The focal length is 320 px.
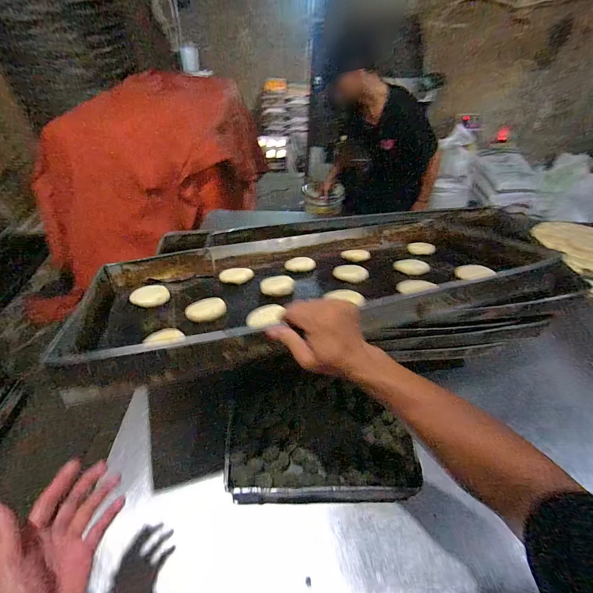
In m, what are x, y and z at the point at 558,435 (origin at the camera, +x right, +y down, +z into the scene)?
(0.558, 0.296, 0.674)

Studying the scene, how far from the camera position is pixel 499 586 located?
500 mm

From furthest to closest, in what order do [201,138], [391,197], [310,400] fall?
[391,197] > [201,138] > [310,400]

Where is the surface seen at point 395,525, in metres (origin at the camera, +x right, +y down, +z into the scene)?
(0.179, 0.412, 0.569)

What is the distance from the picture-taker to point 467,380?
81.0cm

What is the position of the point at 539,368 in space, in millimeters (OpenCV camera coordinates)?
(566, 168, 735)

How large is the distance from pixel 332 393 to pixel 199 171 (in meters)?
1.458

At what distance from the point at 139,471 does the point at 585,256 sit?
1.603m

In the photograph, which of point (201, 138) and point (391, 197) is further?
point (391, 197)

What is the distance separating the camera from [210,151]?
1769mm

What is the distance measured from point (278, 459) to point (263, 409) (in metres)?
0.101

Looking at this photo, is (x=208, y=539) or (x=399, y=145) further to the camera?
(x=399, y=145)

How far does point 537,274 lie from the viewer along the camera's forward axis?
2.006 feet

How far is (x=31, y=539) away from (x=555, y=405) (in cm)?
92.6

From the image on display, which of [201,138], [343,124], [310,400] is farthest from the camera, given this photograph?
[343,124]

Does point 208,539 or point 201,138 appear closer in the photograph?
point 208,539

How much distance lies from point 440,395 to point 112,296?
630 millimetres

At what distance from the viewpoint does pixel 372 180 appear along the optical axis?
2.051 m

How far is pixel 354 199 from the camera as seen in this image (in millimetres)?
2230

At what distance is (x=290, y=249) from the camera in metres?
0.768

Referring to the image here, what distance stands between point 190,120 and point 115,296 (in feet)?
4.733

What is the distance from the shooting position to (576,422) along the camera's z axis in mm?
680

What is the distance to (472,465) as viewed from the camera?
35.8 cm
